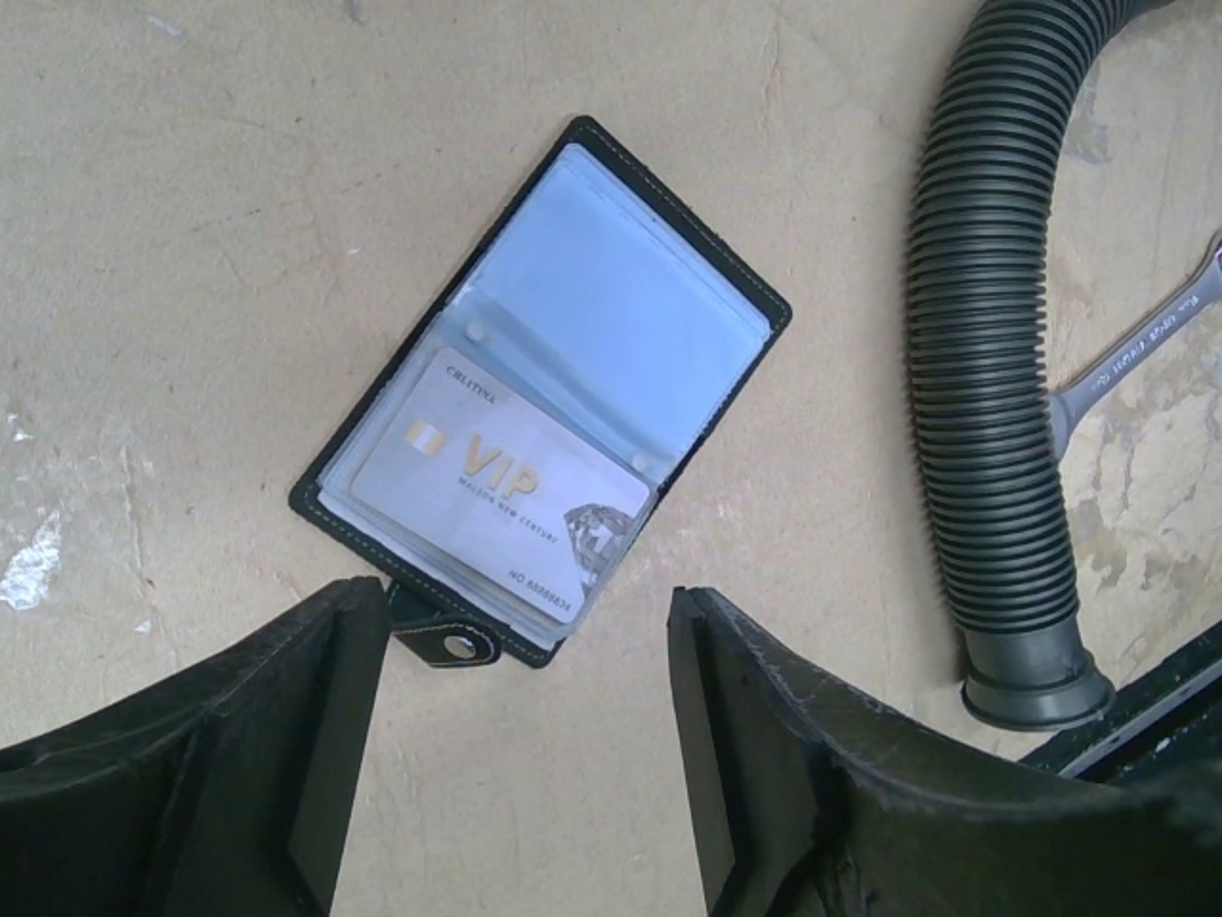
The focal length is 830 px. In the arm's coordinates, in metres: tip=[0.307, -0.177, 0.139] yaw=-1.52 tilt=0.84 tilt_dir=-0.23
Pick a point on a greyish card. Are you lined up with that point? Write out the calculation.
Greyish card: pixel (480, 472)
Going straight down, the gripper lands at: (429, 523)
Offset right in the picture ~ 0.016 m
Offset up in the picture ~ 0.016 m
Picture right, in the arm's axes = (cos(yaw), sin(yaw)) = (cos(-1.52), sin(-1.52)) = (0.051, -0.999)
Picture up, in the arm's axes = (-sin(yaw), cos(yaw)) = (0.999, 0.051)
Move = offset right * picture right + offset up * picture up = 0.016 * (0.051, -0.999) + 0.016 * (0.999, 0.051) = (0.017, -0.015) m
Target = tip + move = (0.307, -0.177) + (0.017, -0.015) = (0.324, -0.192) m
Distance to move = sqrt(0.017**2 + (-0.015)**2) = 0.023 m
Lined up (within 0.02 m)? 0.023 >= 0.02, so no
